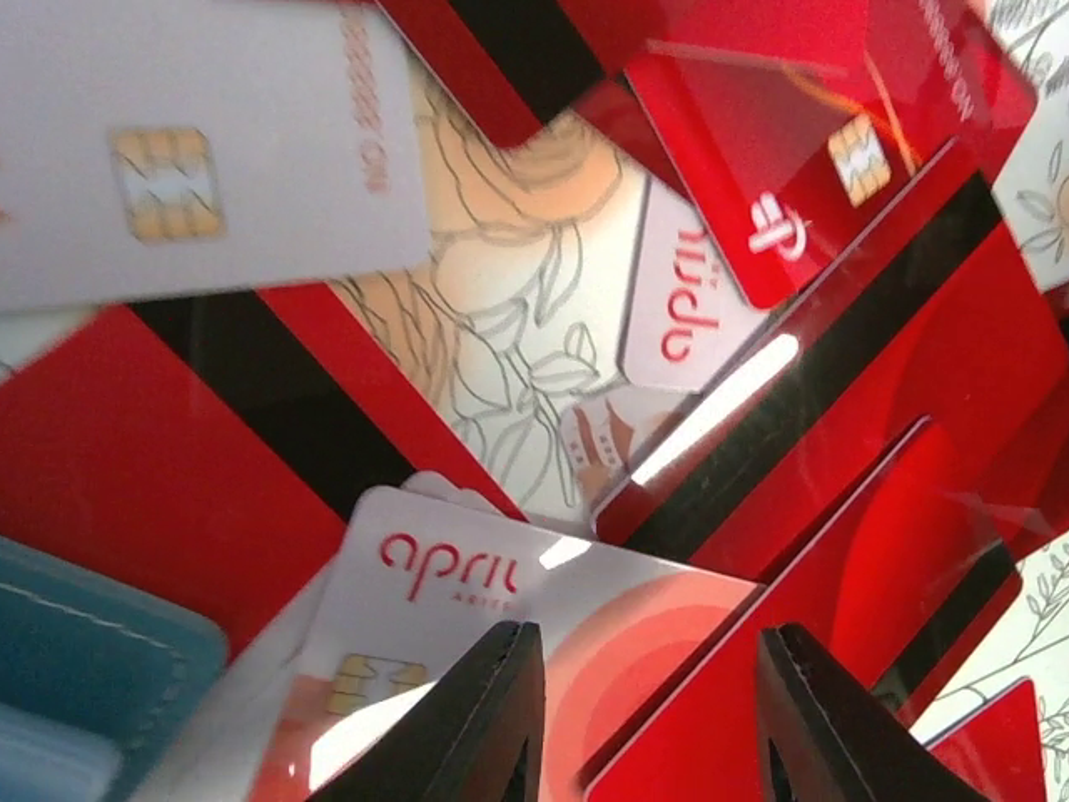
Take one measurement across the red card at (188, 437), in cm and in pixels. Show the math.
Real span ≈ 4.0 cm
Edges: (125, 308), (274, 613)
Apparent span = √((274 - 125)² + (613 - 308)²) = 339 px
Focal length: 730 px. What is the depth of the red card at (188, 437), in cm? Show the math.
Depth = focal length × real span / apparent span = 730 × 4.0 / 339 = 8.6 cm
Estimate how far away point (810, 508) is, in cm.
12.1
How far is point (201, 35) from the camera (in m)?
0.075
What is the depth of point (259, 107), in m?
0.078
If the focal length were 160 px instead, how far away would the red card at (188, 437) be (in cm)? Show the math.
Depth = focal length × real span / apparent span = 160 × 4.0 / 339 = 1.9 cm
